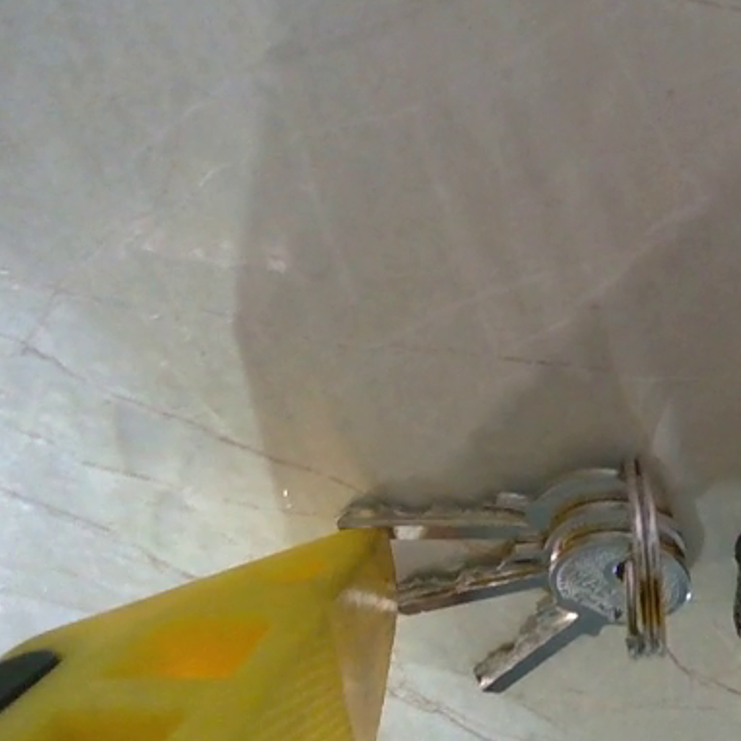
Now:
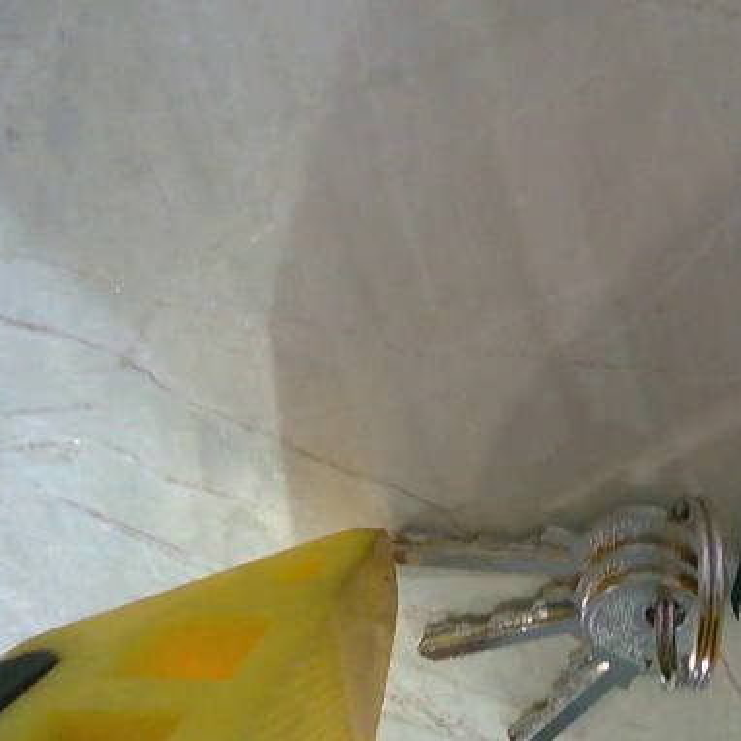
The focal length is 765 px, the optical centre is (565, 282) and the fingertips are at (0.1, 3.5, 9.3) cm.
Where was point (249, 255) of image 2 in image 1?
[149, 242]
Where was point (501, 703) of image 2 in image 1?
[468, 644]
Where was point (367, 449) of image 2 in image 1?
[296, 436]
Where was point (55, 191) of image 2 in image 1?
out of view
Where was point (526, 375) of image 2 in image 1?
[457, 370]
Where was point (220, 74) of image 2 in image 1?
[96, 43]
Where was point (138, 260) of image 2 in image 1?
[28, 245]
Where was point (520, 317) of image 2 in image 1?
[448, 312]
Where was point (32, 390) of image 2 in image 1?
out of view
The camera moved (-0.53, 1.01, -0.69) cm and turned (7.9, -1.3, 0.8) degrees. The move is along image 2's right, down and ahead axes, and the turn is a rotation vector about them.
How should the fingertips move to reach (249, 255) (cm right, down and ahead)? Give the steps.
Same point in image 1: (149, 242)
Lens distortion: small
Corrected for the turn = (149, 242) rotated by (-7.9, 1.3, -0.8) degrees = (170, 353)
Shift in y = 353 − 255 = 98 px
Pixels from centre = 353 − 282 = 71 px
Depth = (focal length × move down − pixels from centre × move ahead) / shift = (765 × 1.01 − 71 × (-0.69)) / 98 = (772.65 − (-48.99)) / 98 = 821.64 / 98 = 8.4 cm
Right of the camera = (x − centre x) × depth / focal length = (249 − 565) × 8.4 / 765 = -3.5 cm
Down from the camera = (y − centre y) × depth / focal length = (255 − 282) × 8.4 / 765 = -0.3 cm
Offset = (right, down, depth) − fingertips = (-3.5, -0.3, 8.4) − (0.1, 3.5, 9.3) = (-3.6, -3.8, -0.9) cm
Would the fingertips close on that exact spot? no
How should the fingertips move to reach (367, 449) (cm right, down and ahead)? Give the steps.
Same point in image 1: (296, 436)
Lens distortion: small
Corrected for the turn = (296, 436) rotated by (-7.9, 1.3, -0.8) degrees = (308, 552)
Shift in y = 552 − 449 = 103 px
Pixels from centre = 552 − 282 = 270 px
Depth = (focal length × move down − pixels from centre × move ahead) / shift = (765 × 1.01 − 270 × (-0.69)) / 103 = (772.65 − (-186.3)) / 103 = 958.95 / 103 = 9.3 cm
Right of the camera = (x − centre x) × depth / focal length = (367 − 565) × 9.3 / 765 = -2.4 cm
Down from the camera = (y − centre y) × depth / focal length = (449 − 282) × 9.3 / 765 = 2.0 cm
Offset = (right, down, depth) − fingertips = (-2.4, 2.0, 9.3) − (0.1, 3.5, 9.3) = (-2.5, -1.5, 0.0) cm
Would the fingertips close on that exact spot? maybe
